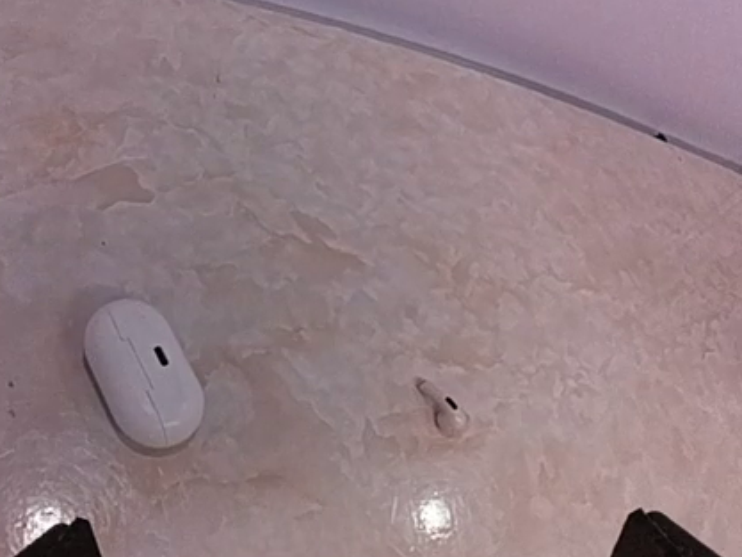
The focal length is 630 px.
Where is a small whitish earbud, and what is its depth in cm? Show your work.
Pixel: (451, 419)
Edges: (415, 384), (462, 431)
Span in the image = √((462 − 415)² + (431 − 384)²) = 66 px
Physical span ≈ 3.5 cm
Distance from the camera = focal length × physical span ÷ span in the image = 630 × 3.5 ÷ 66 = 33.4 cm
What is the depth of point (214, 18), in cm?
42.1
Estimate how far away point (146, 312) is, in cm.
25.9
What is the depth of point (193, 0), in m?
0.424
